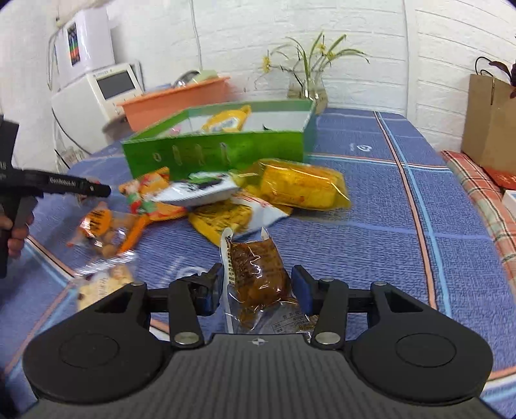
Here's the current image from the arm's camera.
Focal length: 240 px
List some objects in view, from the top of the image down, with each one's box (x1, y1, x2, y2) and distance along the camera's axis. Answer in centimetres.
- white machine with screen: [51, 63, 143, 153]; 67.1 cm
- glass flower vase: [287, 72, 328, 114]; 54.9 cm
- orange plastic bin: [119, 77, 231, 132]; 58.0 cm
- green box: [123, 99, 316, 180]; 25.3 cm
- yellow bread bag: [233, 159, 351, 210]; 22.4 cm
- orange snack bag: [119, 167, 187, 222]; 26.9 cm
- clear cracker packet: [72, 251, 137, 311]; 17.2 cm

